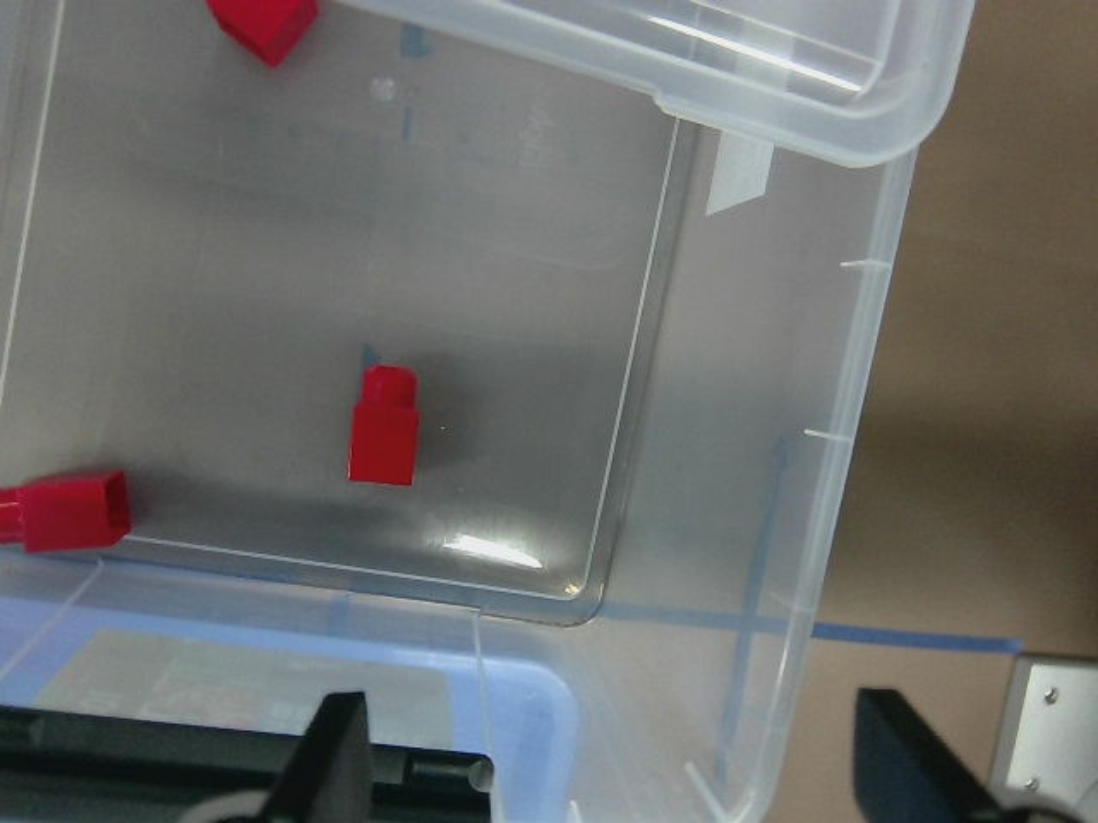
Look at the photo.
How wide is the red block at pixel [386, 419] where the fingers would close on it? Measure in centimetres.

3.1 cm

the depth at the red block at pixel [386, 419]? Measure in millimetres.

382 mm

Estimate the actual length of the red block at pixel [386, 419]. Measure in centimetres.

5.8 cm

